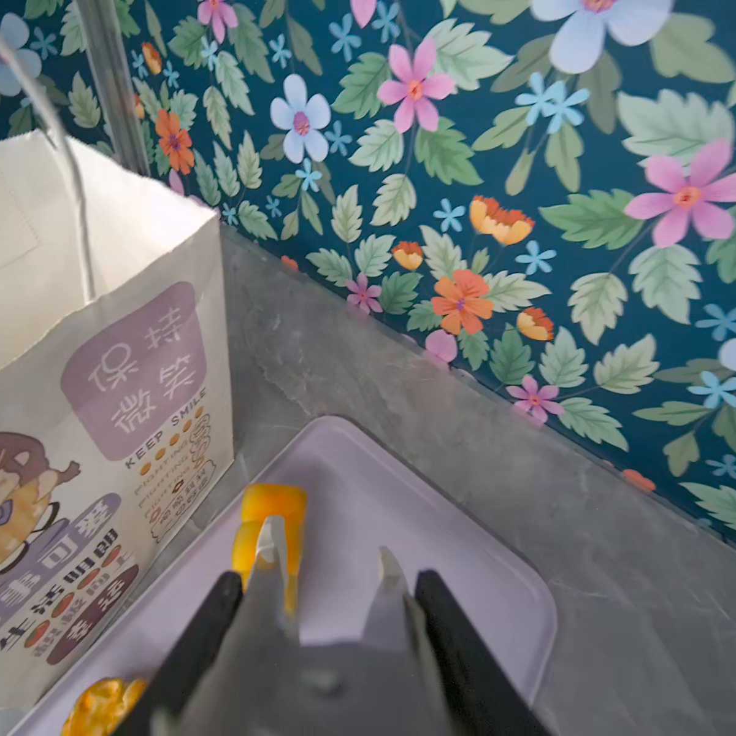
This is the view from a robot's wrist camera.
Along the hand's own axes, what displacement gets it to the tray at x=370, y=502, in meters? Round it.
Right 0.05 metres, down 0.21 metres, forward 0.24 metres.
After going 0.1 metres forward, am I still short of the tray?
Yes.
